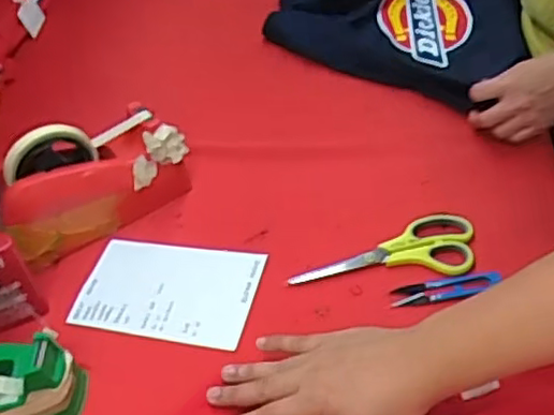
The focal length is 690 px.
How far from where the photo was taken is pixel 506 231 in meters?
0.732

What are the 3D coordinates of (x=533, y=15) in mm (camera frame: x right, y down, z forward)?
(363, -273, 965)

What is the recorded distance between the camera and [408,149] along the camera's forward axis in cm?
77.5

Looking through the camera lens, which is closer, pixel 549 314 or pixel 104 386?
pixel 549 314

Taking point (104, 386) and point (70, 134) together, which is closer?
point (104, 386)

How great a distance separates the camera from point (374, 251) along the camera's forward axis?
67.6 centimetres

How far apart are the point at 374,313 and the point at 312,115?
28.1 cm

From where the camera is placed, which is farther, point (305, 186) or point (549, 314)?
point (305, 186)

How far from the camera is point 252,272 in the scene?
67.9 cm

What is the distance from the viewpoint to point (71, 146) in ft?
2.289

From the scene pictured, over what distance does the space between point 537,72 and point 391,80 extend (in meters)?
0.196

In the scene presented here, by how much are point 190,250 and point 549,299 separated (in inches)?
14.89

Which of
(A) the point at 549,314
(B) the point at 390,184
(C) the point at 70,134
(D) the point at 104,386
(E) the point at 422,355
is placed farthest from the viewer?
(B) the point at 390,184

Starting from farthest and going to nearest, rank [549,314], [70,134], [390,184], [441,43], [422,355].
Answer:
[441,43]
[390,184]
[70,134]
[422,355]
[549,314]

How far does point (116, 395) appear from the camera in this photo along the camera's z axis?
0.601m

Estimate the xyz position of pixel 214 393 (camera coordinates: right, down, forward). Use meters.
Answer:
(-0.052, 0.154, 0.579)

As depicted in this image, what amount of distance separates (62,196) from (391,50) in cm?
46.4

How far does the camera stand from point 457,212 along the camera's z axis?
2.402 ft

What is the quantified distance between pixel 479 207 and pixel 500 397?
24.8cm

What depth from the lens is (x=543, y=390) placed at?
1.762 ft

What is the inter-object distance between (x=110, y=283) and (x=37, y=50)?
1.697 ft

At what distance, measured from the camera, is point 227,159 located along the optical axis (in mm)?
798

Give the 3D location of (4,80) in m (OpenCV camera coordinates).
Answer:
(-0.348, -0.162, 0.917)
